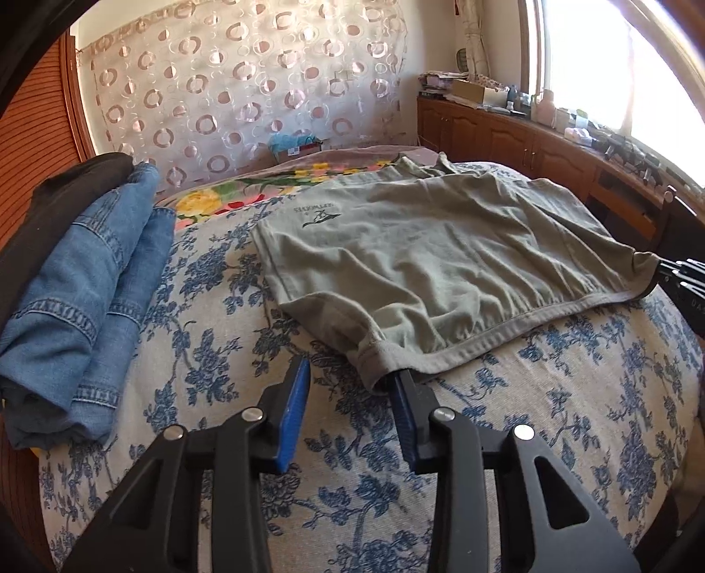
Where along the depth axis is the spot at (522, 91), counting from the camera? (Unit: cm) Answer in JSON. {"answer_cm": 115.0}
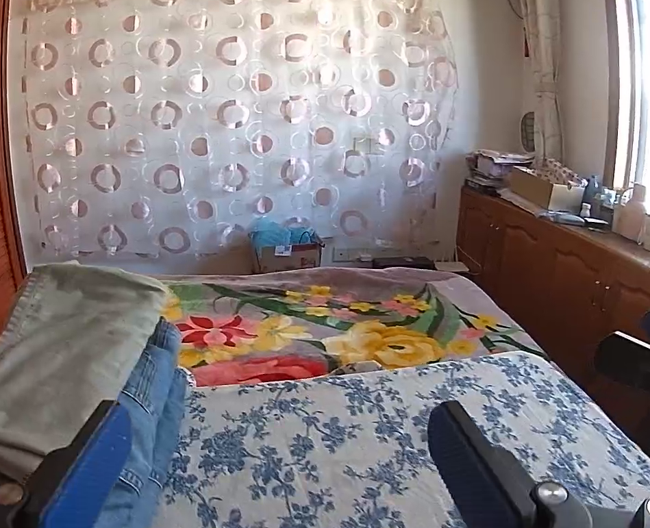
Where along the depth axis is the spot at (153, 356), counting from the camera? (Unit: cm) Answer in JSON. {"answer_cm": 35.8}
